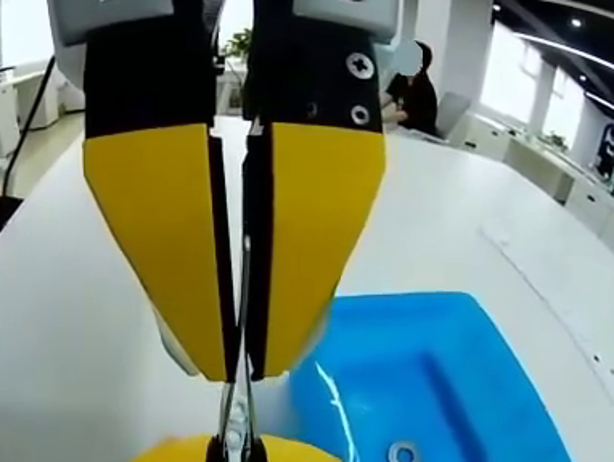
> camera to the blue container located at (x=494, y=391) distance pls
15.8 cm.
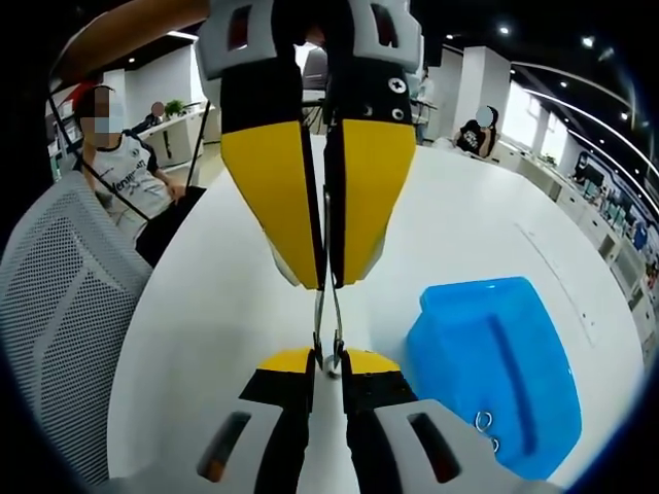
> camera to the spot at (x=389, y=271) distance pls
20.7 cm.
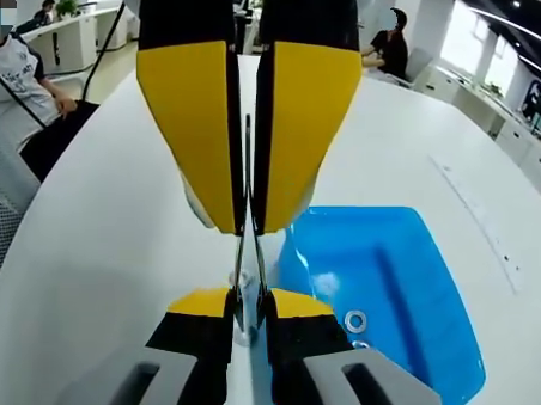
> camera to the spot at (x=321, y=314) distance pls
8.5 cm.
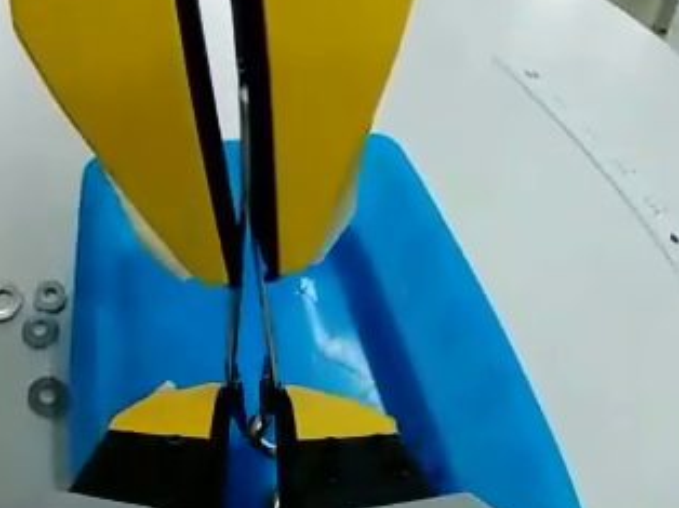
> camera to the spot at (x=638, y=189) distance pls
29.4 cm.
